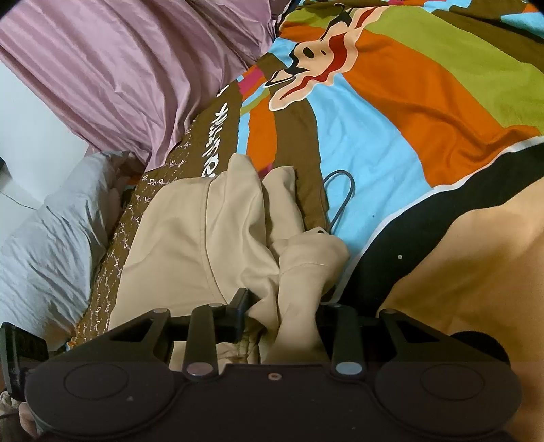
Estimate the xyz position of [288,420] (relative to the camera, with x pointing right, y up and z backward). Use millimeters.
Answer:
(3, -37, -41)

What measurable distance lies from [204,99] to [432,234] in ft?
3.454

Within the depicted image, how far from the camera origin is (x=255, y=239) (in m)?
0.172

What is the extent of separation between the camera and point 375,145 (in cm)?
19.3

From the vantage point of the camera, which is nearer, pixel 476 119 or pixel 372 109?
pixel 476 119

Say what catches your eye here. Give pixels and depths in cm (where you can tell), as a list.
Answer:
- beige garment (211,238)
- grey pillow (51,238)
- purple quilt (136,68): 73.3 cm

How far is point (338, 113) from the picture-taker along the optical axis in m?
0.259

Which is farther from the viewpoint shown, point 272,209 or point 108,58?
point 108,58

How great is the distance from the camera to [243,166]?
9.25 inches

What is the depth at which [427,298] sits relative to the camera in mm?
102

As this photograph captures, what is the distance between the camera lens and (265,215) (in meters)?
0.197

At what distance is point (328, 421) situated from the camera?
0.040 meters

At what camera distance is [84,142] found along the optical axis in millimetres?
1132

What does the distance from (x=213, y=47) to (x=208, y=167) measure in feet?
2.506

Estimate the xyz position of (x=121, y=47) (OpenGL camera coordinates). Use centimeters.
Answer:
(-62.3, 76.0, -67.2)

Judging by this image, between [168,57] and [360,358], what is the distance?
1130mm

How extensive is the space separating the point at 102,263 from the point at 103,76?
774mm

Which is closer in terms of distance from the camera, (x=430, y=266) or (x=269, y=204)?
(x=430, y=266)
